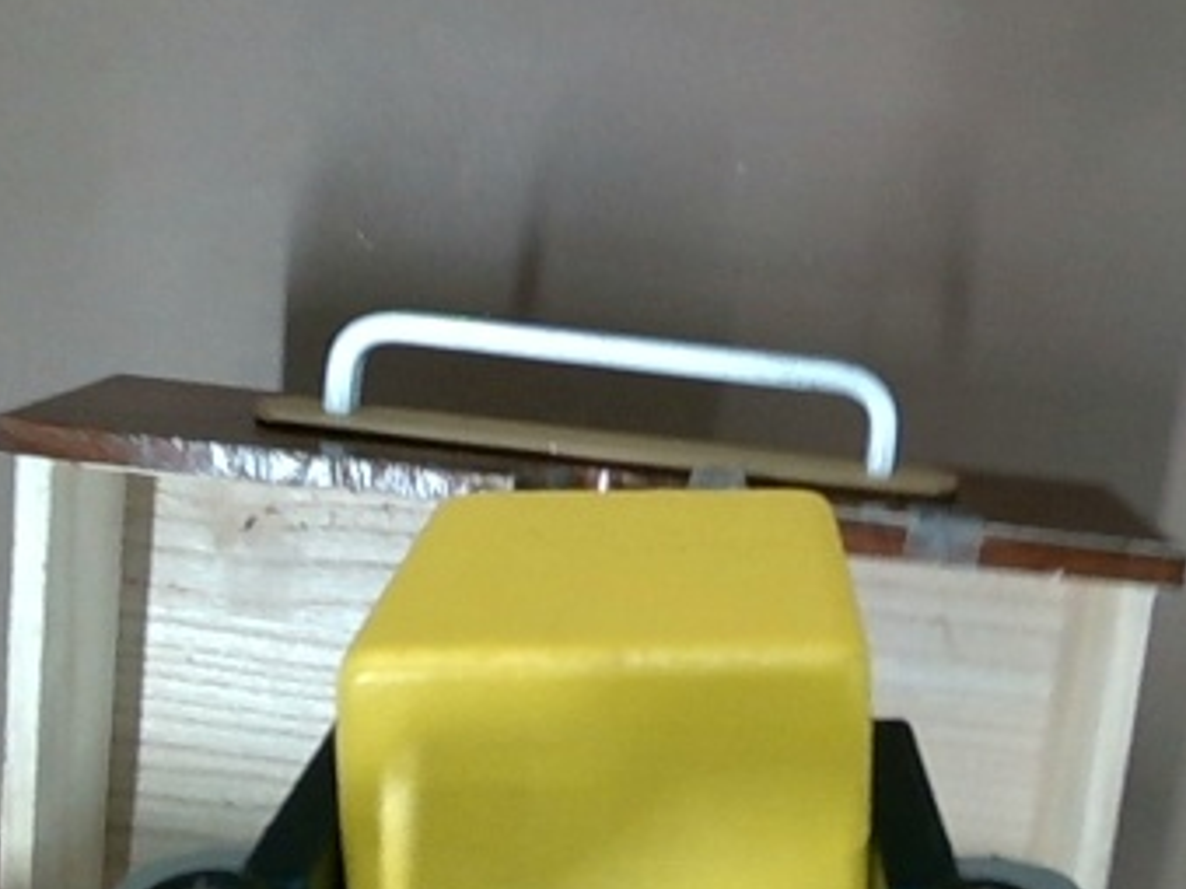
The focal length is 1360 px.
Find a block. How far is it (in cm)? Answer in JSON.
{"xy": [599, 722], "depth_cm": 12.5}
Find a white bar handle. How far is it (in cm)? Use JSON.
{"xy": [694, 362], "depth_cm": 39.9}
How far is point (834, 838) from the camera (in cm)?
12.7
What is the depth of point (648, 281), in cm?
54.1
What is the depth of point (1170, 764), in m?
0.574
